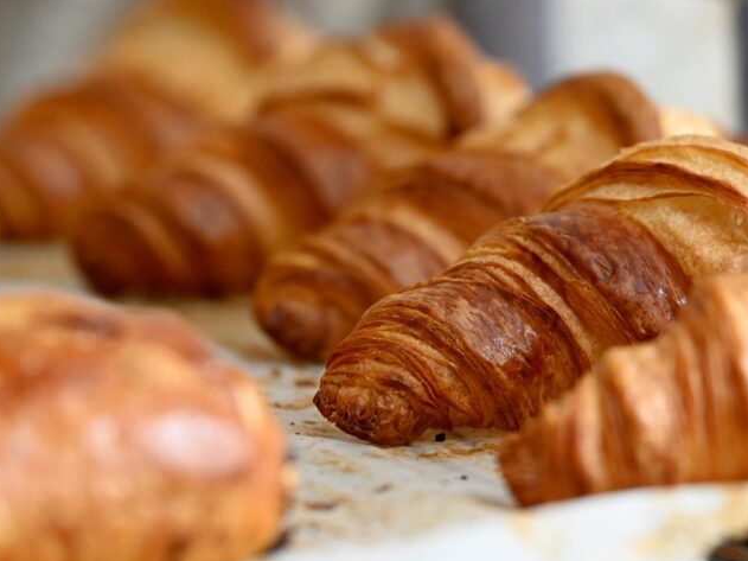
The out-of-focus pastry at pixel (292, 161) sits 28.5 inches from the camera.
The baked pastry at pixel (558, 289) sits 21.1 inches from the camera.
Point (562, 512) sits 18.5 inches from the camera.
